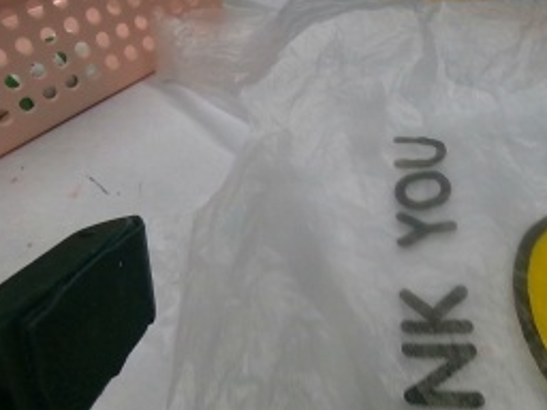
(1) Has the pink perforated basket at column 48, row 24 got more than 41 cm of space between it and the camera? Write 1 for yes and 0 for no.
Solution: 0
(2) Has the surface at column 54, row 109 got more than 80 cm of space between it and the camera? Write 1 for yes and 0 for no.
Solution: 0
(3) Has the surface at column 505, row 235 got more than 25 cm of space between it and the camera? Write 1 for yes and 0 for no.
Solution: 0
(4) Has the surface at column 464, row 338 got more than 7 cm of space between it and the camera? Write 1 for yes and 0 for no.
Solution: 1
(5) Has the surface at column 103, row 355 got more than 20 cm of space between it and the camera? Write 1 for yes and 0 for no.
Solution: 0
(6) Has the surface at column 488, row 28 got more than 18 cm of space between it and the camera? Write 1 for yes and 0 for no.
Solution: 1
